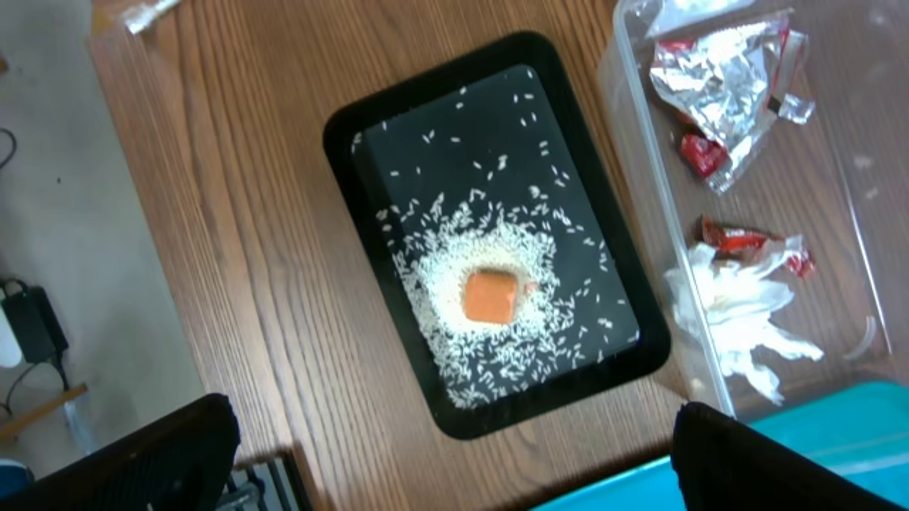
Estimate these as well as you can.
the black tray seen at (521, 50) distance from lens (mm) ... 366
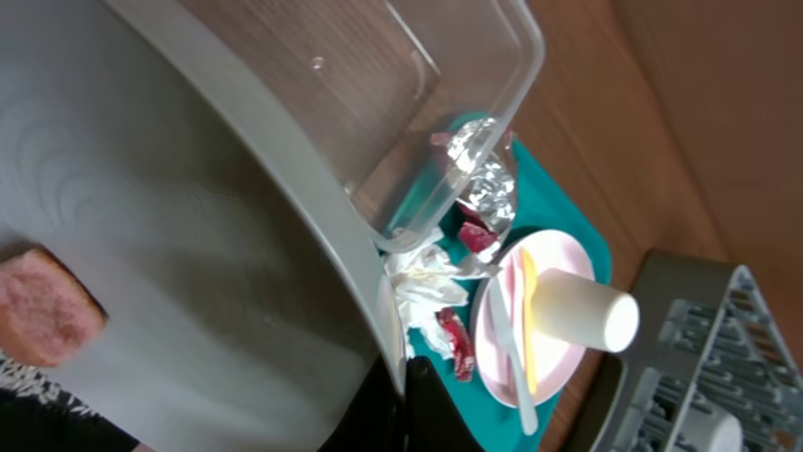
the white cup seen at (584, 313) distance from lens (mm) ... 390
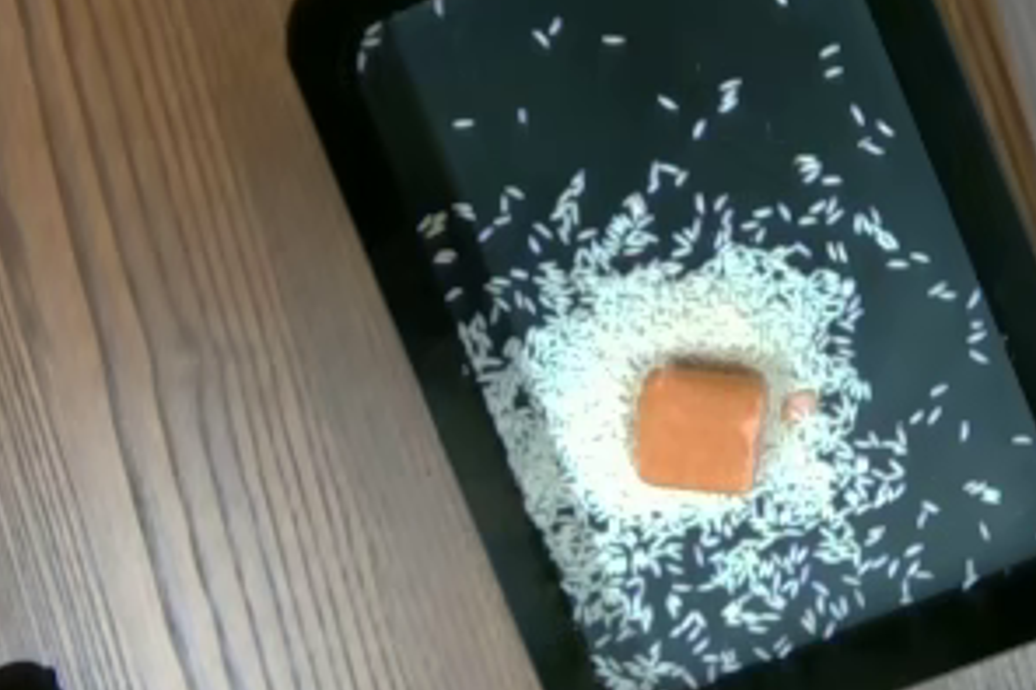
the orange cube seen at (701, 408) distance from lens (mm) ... 355
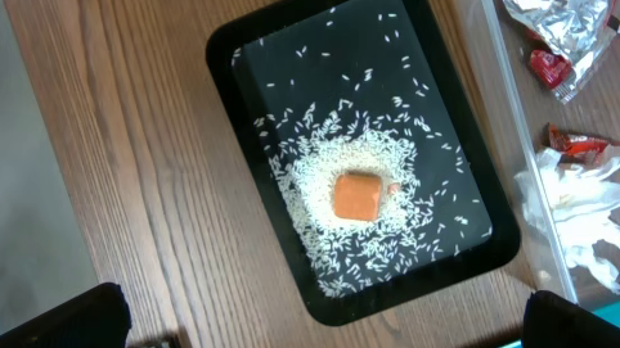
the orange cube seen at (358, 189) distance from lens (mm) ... 356
